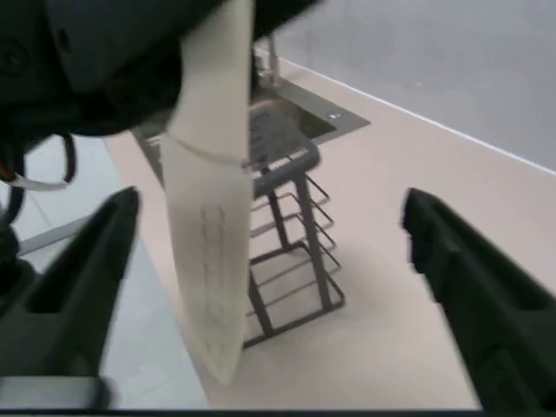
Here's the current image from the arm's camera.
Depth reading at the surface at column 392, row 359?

Approximately 37.7 centimeters

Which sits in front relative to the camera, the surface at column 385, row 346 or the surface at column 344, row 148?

The surface at column 385, row 346

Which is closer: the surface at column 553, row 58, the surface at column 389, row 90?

The surface at column 553, row 58

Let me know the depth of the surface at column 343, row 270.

Approximately 46.6 centimeters

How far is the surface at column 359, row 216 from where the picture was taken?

Approximately 53.1 centimeters

